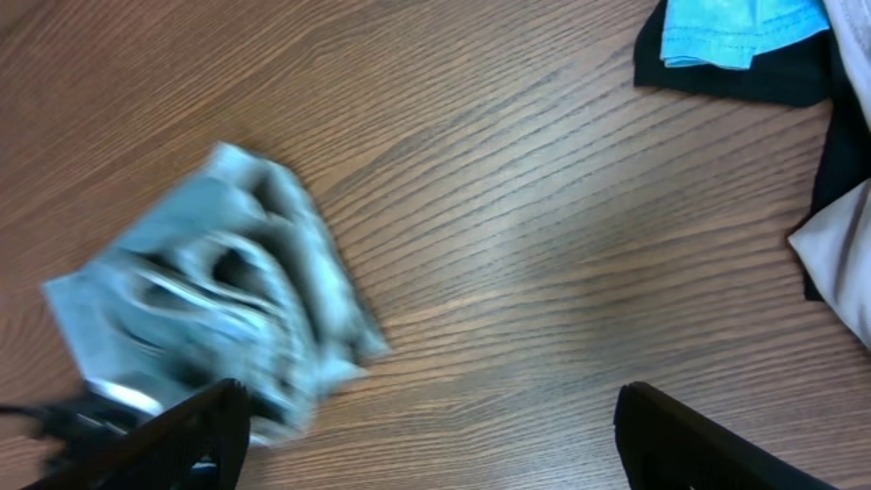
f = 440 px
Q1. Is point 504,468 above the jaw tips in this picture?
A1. no

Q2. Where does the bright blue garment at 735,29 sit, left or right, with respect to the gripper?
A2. right

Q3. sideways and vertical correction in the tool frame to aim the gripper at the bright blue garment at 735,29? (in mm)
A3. right by 156 and up by 78

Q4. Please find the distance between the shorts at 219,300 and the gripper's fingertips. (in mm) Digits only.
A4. 278

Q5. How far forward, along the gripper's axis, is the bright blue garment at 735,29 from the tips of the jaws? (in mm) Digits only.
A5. 180

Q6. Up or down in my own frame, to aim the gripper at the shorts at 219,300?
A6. down

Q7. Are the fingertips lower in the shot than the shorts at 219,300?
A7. yes

